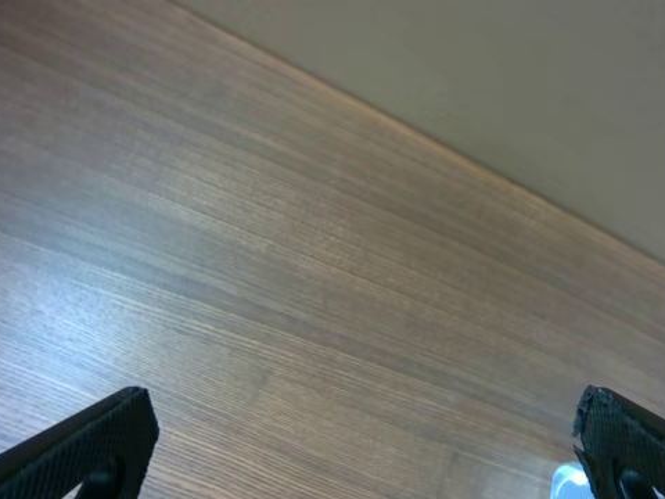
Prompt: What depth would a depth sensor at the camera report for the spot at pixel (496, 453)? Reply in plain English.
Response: It's about 0.371 metres away.

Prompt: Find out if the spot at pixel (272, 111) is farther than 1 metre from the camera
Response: no

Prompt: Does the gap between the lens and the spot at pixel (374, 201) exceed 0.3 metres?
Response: yes

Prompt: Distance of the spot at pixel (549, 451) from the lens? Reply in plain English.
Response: Close to 0.382 metres.

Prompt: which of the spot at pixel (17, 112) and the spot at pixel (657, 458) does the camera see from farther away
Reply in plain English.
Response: The spot at pixel (17, 112), it's more distant.

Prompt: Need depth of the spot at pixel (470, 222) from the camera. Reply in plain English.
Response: The camera is 0.449 metres from the spot at pixel (470, 222).

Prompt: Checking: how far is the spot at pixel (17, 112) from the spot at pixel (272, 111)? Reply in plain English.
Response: It's about 0.208 metres.

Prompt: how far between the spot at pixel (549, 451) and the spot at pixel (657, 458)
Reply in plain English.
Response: Around 0.375 metres, point to point.

